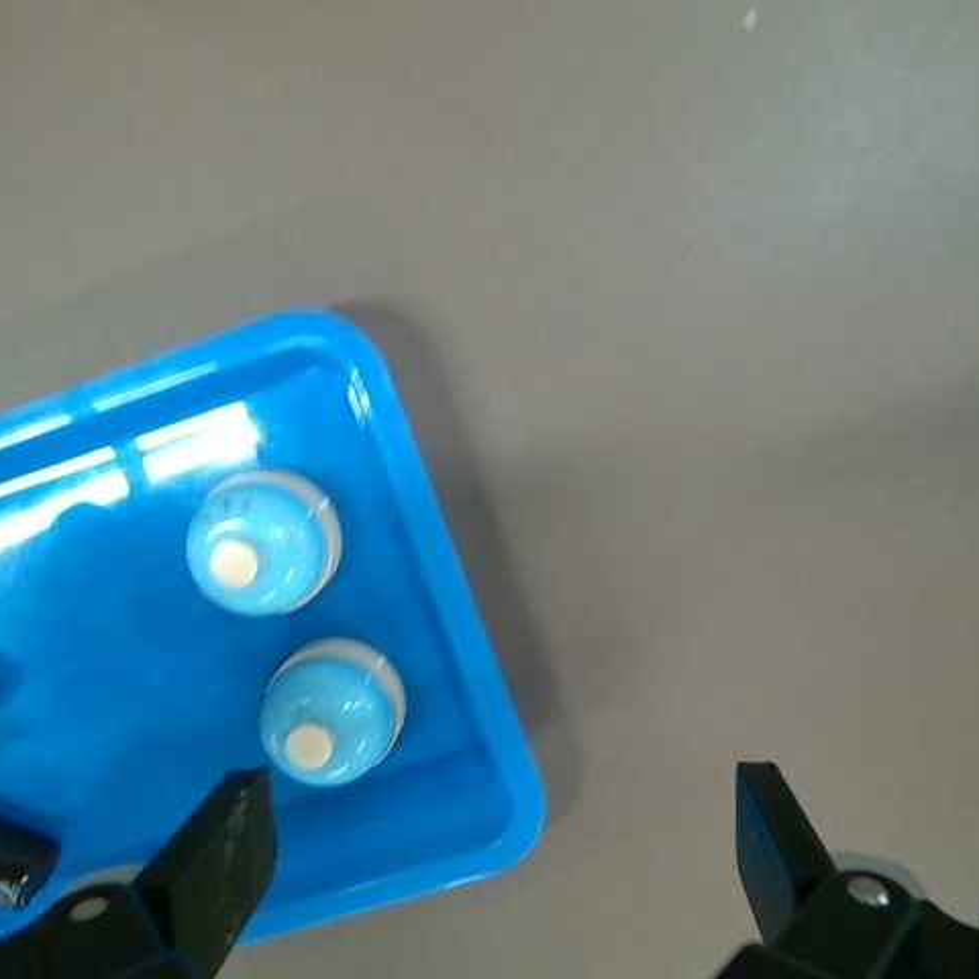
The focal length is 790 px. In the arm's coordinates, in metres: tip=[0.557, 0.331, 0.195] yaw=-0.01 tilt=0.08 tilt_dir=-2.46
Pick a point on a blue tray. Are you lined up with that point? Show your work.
Blue tray: at (45, 514)
Going straight down, the gripper lands at: (555, 550)
Gap right in the image: about -0.235 m
Gap up in the image: about 0.018 m
Image right, in the arm's axes = (cos(yaw), sin(yaw)) = (cos(-0.01), sin(-0.01)) = (1.000, -0.010)
Image up, in the arm's axes = (-sin(yaw), cos(yaw)) = (0.010, 1.000)
Move = gap right * image right + gap up * image up = -0.235 * (1.000, -0.010) + 0.018 * (0.010, 1.000) = (-0.235, 0.020) m
Target = tip + move = (0.557, 0.331) + (-0.235, 0.020) = (0.322, 0.351) m
Length of the move = sqrt((-0.235)^2 + 0.020^2) = 0.236 m
Lined up (within 0.02 m)? 0.236 >= 0.02, so no
